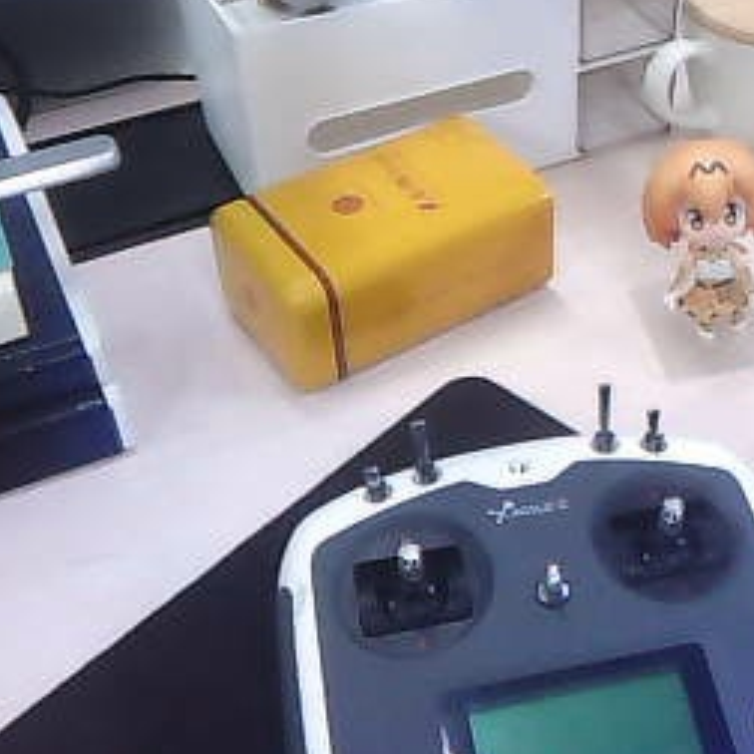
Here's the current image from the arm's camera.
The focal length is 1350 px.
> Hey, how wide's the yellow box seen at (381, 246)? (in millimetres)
About 92 mm across.
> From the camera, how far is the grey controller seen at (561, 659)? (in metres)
About 0.431 m.
